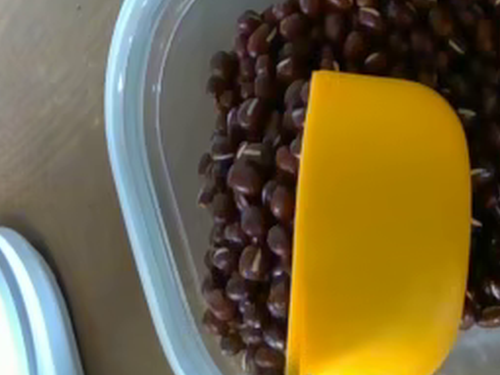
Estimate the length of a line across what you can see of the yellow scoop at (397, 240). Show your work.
Physical span ≈ 3.0 cm
Edges: (294, 233), (468, 245)
Apparent span = √((468 - 294)² + (245 - 233)²) = 174 px
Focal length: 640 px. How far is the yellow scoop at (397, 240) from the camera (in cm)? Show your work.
Distance = focal length · physical span / apparent span = 640 · 3.0 / 174 = 11.0 cm
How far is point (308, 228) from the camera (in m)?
0.106
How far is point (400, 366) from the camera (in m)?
0.110
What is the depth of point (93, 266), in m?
0.331
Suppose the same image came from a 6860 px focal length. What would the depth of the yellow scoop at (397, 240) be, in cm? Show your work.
Distance = focal length · physical span / apparent span = 6860 · 3.0 / 174 = 118.3 cm
